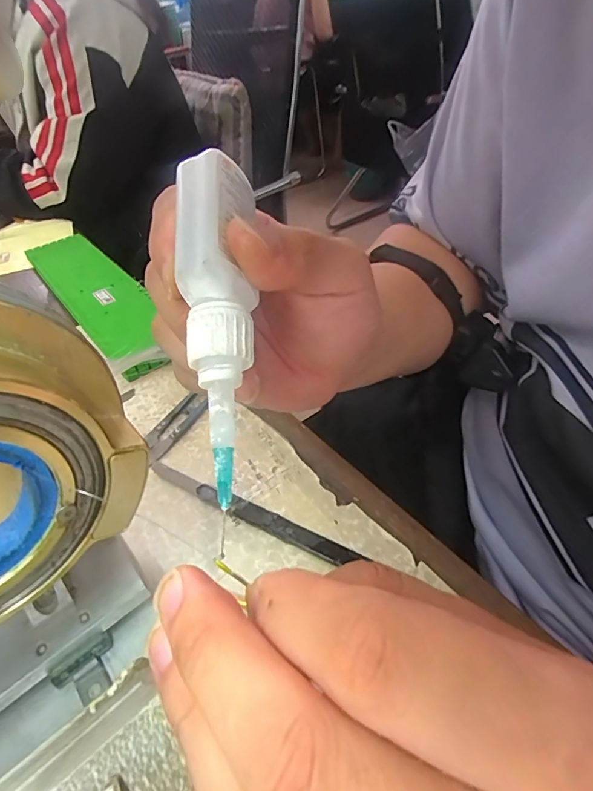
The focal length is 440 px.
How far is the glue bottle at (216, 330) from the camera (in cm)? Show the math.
Opposite edges: (214, 148), (223, 512)
Physical span: about 11.7 cm
Span in the image = sqrt((223 - 214)^2 + (512 - 148)^2) = 364 px
Depth = focal length * physical span / span in the image = 440 * 11.7 / 364 = 14.1 cm
